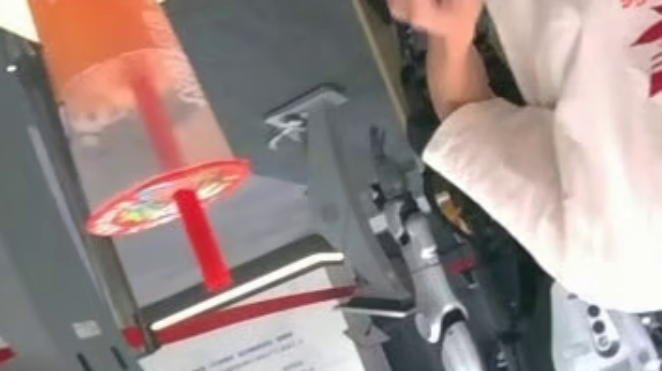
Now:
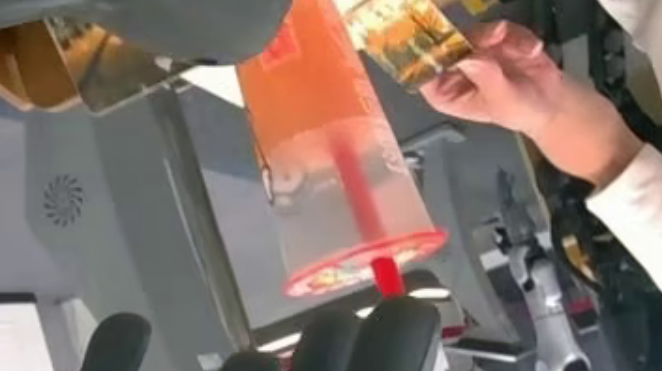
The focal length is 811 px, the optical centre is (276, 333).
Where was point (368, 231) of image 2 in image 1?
[169, 165]
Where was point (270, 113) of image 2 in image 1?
[62, 46]
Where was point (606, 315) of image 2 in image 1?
[481, 265]
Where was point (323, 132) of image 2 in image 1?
[116, 64]
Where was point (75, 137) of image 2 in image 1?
out of view
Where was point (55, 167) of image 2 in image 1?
out of view
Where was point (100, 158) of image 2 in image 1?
out of view
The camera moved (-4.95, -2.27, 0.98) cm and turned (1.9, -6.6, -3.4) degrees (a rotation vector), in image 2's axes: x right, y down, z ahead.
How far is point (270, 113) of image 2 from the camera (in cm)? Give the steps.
Match in image 1: (62, 46)
Lens distortion: small
Without the rotation = (62, 46) rotated by (-1.9, 6.6, 3.4) degrees = (177, 73)
Disparity in x = 177 - 270 = -93 px
Pixels from centre = 177 - 276 = -99 px
Depth = (focal length · move right - pixels from centre · move ahead) / disparity = (811 · (-4.95) - (-99) · 0.98) / (-93) = (-4014.45 - (-97.02)) / (-93) = -3917.43 / (-93) = 42.1 cm
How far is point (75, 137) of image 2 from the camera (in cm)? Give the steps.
Match in image 1: out of view, so can't triangulate
Depth by eye ≈ 137.3 cm
